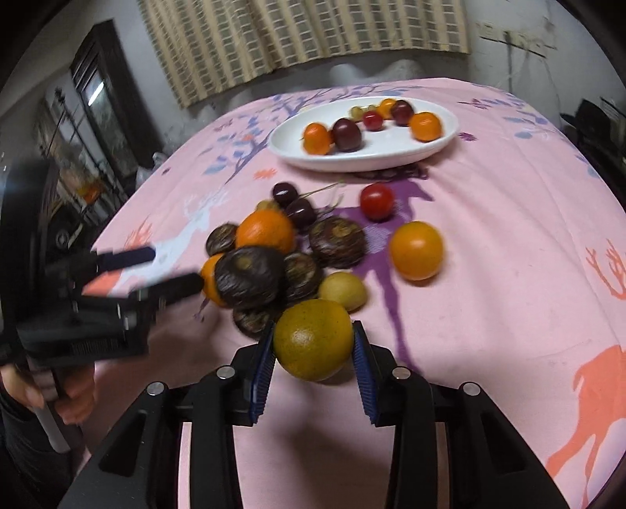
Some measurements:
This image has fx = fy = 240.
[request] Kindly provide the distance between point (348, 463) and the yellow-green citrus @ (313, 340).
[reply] 7.2 cm.
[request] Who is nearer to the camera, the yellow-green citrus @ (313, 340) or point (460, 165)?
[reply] The yellow-green citrus @ (313, 340).
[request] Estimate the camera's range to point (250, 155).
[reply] 36.4 cm.
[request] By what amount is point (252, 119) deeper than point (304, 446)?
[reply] 39.2 cm.
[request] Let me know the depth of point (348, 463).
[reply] 9.3 cm.
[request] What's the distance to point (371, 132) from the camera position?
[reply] 29.5 cm.
